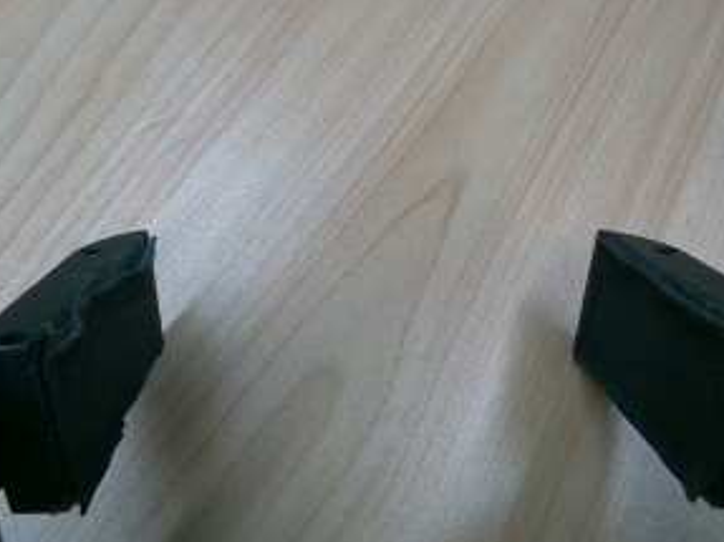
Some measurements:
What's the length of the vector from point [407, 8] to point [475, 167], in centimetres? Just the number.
5.0
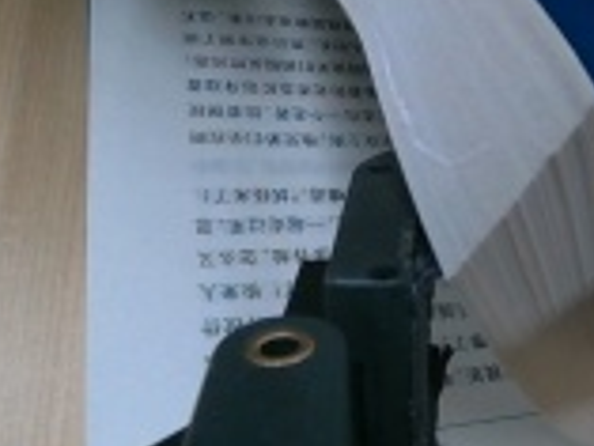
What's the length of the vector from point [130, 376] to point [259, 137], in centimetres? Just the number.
5.6
